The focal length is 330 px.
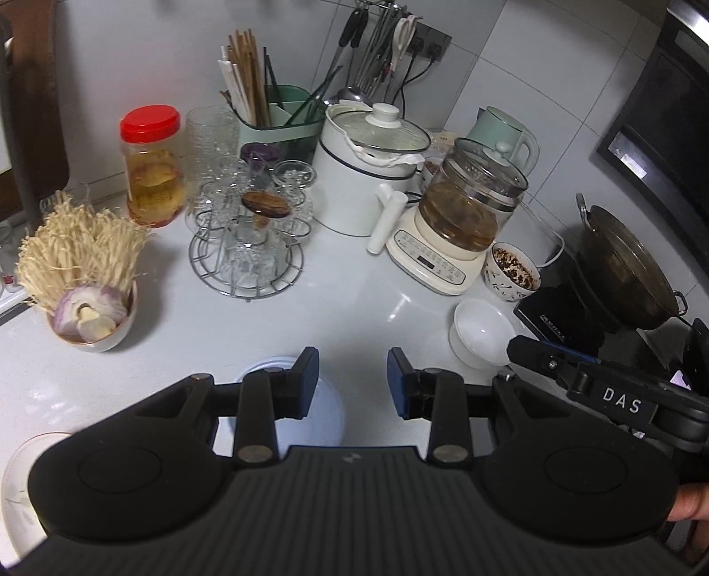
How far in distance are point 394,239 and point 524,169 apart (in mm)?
496

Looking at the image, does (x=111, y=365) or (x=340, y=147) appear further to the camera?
(x=340, y=147)

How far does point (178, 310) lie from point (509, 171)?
531 mm

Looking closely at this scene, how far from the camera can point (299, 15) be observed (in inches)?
17.27

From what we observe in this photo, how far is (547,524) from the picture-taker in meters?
0.04

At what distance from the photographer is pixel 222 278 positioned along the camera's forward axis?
42.1 cm

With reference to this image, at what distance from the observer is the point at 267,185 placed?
1.278 ft

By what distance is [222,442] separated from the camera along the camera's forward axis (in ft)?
0.93

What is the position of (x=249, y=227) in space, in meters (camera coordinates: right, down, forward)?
(-0.119, -0.058, 0.364)

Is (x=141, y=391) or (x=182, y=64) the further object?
(x=182, y=64)

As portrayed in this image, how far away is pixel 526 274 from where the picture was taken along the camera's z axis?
0.61m

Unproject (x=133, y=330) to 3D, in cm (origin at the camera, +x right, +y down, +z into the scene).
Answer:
(-26.5, 6.2, 33.4)

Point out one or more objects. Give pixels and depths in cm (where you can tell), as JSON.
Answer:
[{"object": "pale blue bowl", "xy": [328, 412]}, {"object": "white countertop", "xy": [355, 310], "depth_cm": 47.0}]

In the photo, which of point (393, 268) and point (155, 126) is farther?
point (393, 268)

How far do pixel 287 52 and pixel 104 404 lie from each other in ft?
1.98

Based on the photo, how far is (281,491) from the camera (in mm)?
49

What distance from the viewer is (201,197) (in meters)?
0.40

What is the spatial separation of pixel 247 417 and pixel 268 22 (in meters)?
0.58
